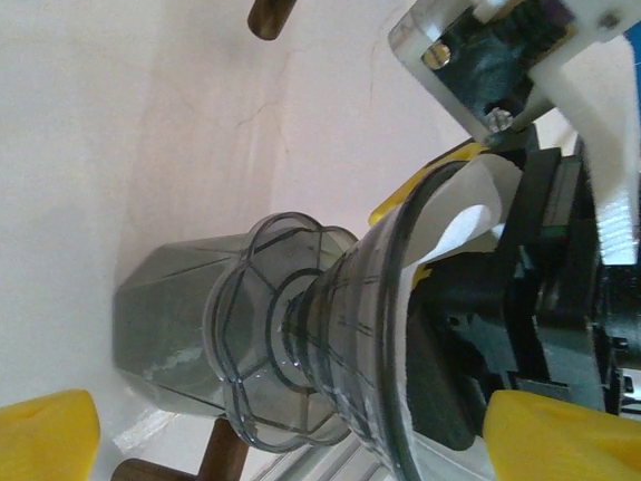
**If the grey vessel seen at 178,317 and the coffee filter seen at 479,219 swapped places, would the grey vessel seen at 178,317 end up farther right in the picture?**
Yes

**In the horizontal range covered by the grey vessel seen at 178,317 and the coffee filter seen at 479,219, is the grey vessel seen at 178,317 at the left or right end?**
Left

